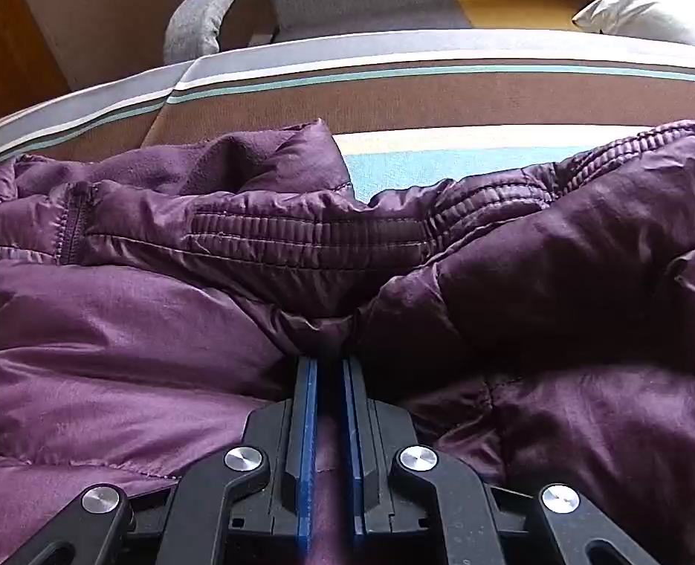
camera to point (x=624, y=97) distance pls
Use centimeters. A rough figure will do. It's roughly 19 cm from the lens.
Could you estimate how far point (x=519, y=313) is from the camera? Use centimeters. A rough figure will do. That's 11 cm.
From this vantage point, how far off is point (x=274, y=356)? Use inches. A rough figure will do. It's roughly 5 in from the lens.
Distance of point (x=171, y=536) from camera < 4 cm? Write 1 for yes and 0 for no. 0
